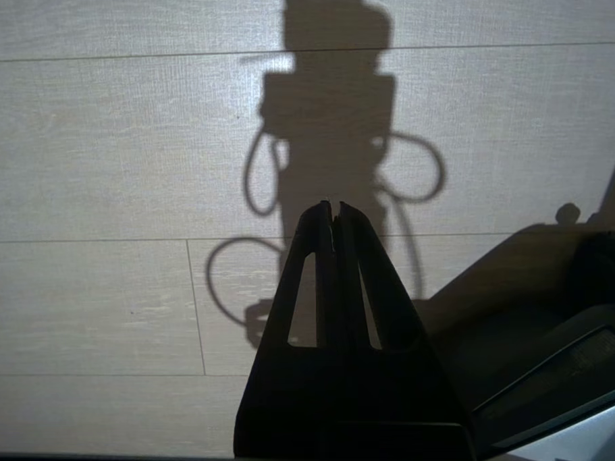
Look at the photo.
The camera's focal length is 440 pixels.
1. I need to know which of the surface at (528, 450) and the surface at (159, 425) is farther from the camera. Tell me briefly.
The surface at (159, 425), I'd say.
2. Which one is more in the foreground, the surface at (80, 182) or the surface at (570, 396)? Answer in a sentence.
The surface at (570, 396) is nearer the lens.
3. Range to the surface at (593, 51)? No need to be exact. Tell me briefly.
About 43 cm from the camera.
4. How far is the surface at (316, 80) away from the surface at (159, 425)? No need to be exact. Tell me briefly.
About 51 cm.
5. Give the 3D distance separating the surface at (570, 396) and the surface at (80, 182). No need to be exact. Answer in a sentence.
That's roughly 49 cm.
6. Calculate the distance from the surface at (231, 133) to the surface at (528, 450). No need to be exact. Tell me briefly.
Just about 38 cm.
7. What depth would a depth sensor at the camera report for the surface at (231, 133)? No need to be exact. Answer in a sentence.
Its depth is about 46 cm.
